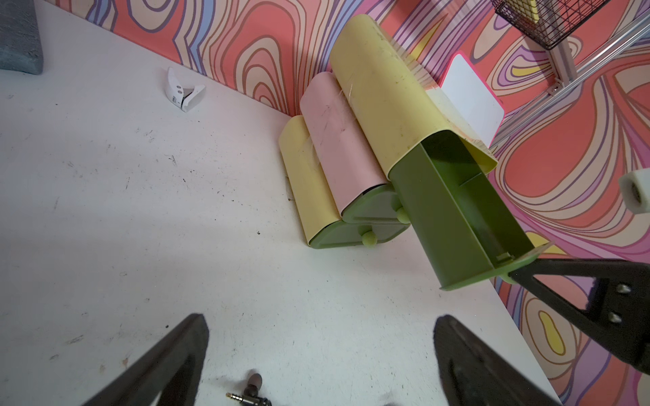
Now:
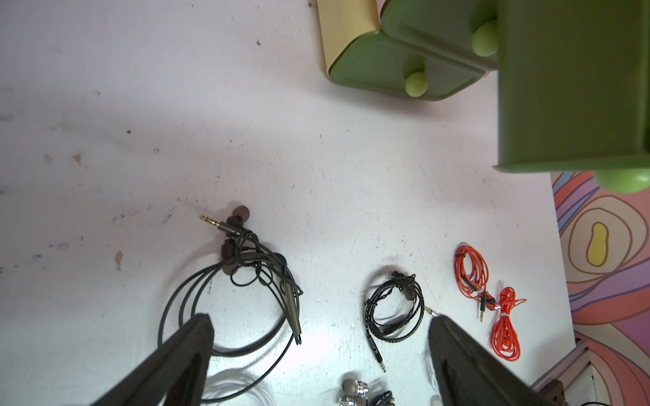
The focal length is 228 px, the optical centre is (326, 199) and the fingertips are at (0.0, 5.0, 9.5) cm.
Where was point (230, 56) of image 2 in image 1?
[240, 247]
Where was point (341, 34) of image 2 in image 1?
[315, 221]
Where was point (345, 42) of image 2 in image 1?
[319, 228]
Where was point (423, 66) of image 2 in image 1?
[371, 228]
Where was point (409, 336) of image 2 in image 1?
out of view
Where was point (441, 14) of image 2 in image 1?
[375, 209]
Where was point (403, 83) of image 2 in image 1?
[360, 239]
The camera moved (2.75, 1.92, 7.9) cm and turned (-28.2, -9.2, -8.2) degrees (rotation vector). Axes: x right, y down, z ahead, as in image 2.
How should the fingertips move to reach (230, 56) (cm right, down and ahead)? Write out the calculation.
Same point in image 1: (240, 247)
Lens distortion: small, but non-square pixels can throw off triangulation
Estimated depth ~ 19.4 cm
Right of the camera ~ -8.2 cm
Down from the camera ~ -11.4 cm
From the fingertips = (right, down, depth) - fingertips = (-8.2, -11.4, 19.4) - (0.0, 5.0, 9.5) = (-8.2, -16.4, 9.9) cm
Would closing now pinch that exact spot? no
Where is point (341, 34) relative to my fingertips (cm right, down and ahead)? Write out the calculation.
Same point in image 1: (315, 221)
Lens distortion: small, but non-square pixels can throw off triangulation
Estimated depth ~ 19.8 cm
Right of the camera ~ 1.3 cm
Down from the camera ~ -13.5 cm
From the fingertips = (right, down, depth) - fingertips = (1.3, -13.5, 19.8) - (0.0, 5.0, 9.5) = (1.3, -18.5, 10.3) cm
Would closing now pinch that exact spot? no
